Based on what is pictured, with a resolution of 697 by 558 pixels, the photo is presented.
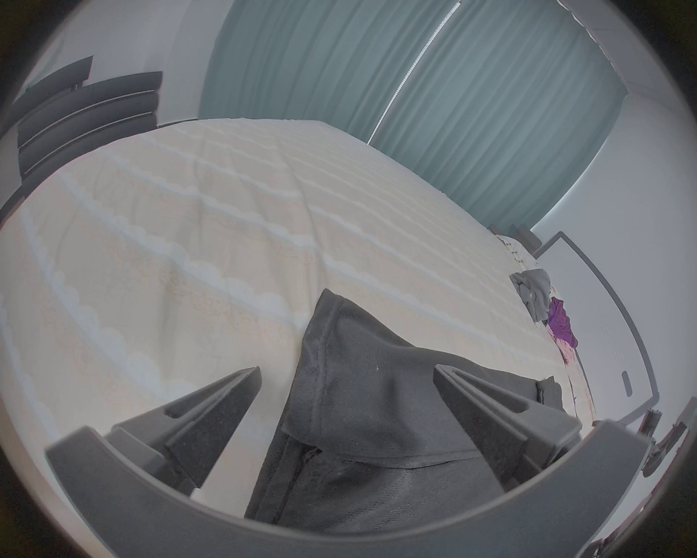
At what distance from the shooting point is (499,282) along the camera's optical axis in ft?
1.483

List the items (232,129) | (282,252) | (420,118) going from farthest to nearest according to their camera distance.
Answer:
(420,118) > (232,129) > (282,252)

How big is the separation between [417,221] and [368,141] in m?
1.227

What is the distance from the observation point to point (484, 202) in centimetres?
133.5

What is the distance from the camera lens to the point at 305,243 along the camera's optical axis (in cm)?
18.2

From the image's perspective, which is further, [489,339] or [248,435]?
[489,339]

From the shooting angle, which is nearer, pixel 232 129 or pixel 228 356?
pixel 228 356

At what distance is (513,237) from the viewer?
1433 millimetres

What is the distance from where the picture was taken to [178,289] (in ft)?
0.330

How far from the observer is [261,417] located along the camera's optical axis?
0.084 m

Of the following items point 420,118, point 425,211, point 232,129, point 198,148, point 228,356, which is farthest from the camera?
point 420,118

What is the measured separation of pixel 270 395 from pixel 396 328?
123 millimetres

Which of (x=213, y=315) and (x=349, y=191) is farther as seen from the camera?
(x=349, y=191)

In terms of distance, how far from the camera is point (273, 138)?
0.355 meters

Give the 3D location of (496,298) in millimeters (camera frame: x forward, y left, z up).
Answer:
(363, -343, -43)

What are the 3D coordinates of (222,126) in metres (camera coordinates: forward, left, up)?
(0.307, 0.288, 0.351)

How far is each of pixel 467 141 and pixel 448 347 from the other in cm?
159.9

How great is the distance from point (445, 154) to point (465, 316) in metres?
1.469

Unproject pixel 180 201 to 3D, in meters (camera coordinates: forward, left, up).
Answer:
(0.143, 0.168, 0.079)

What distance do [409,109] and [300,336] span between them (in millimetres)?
1583

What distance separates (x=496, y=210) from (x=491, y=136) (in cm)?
63.9

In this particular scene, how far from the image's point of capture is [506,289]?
1.501 ft

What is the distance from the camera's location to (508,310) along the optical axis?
1.180 feet
